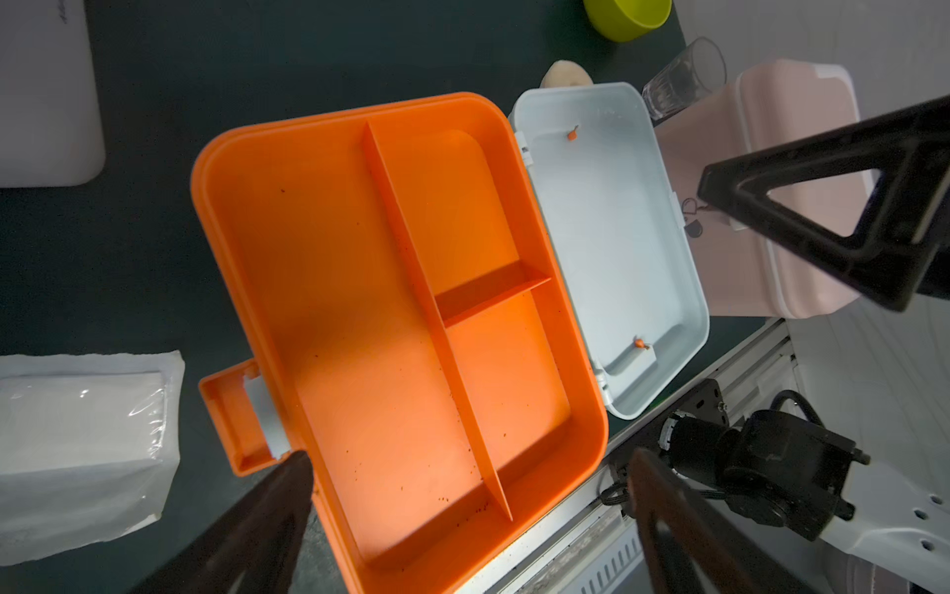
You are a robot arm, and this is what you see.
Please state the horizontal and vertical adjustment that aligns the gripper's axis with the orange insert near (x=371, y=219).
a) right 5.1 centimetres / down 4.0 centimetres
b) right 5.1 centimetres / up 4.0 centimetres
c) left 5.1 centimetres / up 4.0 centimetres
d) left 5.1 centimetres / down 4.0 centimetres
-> c
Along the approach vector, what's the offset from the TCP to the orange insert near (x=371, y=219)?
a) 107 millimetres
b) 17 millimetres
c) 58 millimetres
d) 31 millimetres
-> a
